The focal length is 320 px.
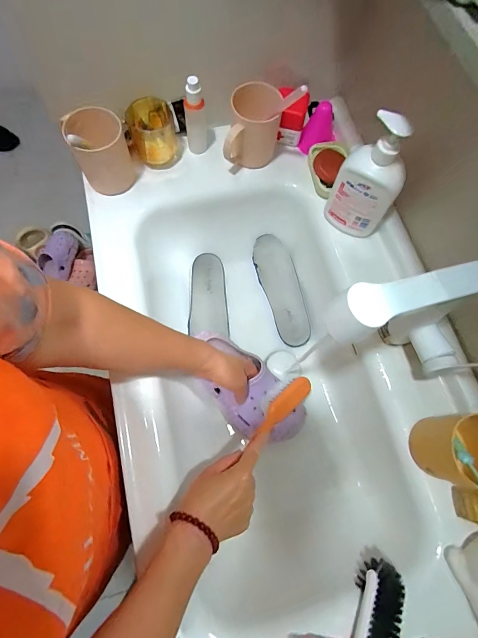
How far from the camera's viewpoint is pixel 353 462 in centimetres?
52.5

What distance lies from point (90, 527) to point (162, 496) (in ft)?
0.713

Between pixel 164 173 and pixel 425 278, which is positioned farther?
pixel 164 173

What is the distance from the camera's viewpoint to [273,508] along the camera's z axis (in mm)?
518

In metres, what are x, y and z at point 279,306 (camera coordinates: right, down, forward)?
(0.083, -0.025, 0.672)

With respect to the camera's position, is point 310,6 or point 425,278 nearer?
point 425,278

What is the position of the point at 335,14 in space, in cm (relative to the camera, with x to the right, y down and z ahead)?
(16.0, -50.2, 53.7)

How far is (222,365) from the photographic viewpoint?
46.8 cm

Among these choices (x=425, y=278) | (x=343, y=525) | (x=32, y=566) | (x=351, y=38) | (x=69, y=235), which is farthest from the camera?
(x=69, y=235)

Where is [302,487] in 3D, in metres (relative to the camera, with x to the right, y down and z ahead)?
(0.103, 0.274, 0.528)

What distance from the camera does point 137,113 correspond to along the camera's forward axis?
59.8 centimetres

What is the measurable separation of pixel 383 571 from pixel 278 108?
665 millimetres

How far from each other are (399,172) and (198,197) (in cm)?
34.9

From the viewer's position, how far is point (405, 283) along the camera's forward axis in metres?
0.295

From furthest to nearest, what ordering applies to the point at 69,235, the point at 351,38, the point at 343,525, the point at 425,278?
the point at 69,235
the point at 351,38
the point at 343,525
the point at 425,278

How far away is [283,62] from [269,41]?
4.8 cm

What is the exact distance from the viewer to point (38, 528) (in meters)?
0.198

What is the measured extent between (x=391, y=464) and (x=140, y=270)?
0.568 metres

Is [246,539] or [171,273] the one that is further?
[171,273]

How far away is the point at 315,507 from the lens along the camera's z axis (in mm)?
506

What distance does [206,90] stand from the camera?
1.994 feet

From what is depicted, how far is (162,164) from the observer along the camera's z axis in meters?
0.616

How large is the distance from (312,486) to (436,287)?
37.9 centimetres
